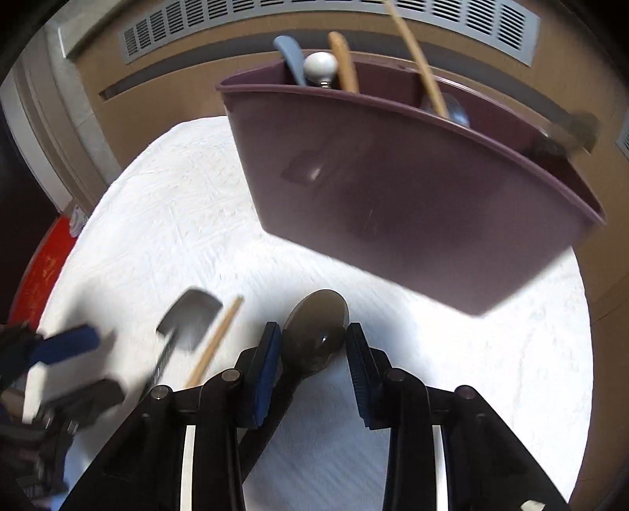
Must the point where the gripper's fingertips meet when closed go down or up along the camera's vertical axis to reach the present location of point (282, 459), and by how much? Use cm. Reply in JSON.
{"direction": "down", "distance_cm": 6.1}

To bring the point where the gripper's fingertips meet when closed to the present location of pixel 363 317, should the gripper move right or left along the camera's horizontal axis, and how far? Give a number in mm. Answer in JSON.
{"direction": "right", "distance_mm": 27}

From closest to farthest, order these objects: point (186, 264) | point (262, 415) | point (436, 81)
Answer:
point (262, 415) → point (436, 81) → point (186, 264)

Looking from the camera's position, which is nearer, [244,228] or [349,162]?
[349,162]

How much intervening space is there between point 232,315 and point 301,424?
72 mm

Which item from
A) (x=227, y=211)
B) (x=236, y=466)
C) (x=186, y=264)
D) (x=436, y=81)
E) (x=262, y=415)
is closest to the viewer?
(x=236, y=466)

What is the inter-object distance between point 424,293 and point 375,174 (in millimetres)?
83

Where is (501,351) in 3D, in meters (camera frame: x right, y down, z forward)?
(0.121, 0.054, 0.114)

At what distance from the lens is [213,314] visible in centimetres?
13.4

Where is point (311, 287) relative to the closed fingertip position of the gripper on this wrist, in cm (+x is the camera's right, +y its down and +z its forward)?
(-0.2, -2.4, 1.4)

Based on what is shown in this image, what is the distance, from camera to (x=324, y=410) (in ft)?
0.351

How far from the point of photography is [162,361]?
0.119 meters

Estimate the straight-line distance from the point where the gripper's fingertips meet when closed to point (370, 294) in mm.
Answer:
40

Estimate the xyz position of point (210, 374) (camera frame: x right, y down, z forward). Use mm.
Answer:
(-56, 59, 116)

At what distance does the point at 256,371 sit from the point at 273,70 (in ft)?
0.494

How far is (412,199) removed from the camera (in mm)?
86

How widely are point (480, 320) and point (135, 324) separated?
230 mm

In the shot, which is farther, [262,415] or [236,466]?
[262,415]

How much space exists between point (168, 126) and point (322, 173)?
412 mm

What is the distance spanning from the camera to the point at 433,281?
12.1cm

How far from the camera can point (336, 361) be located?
120 millimetres

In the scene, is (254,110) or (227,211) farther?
(227,211)

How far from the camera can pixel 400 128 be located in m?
0.065

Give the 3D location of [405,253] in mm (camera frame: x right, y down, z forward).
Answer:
(46, -7, 115)

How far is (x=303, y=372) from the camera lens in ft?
0.367

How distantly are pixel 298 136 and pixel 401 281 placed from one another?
0.318 feet

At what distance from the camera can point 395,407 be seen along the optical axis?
65 millimetres
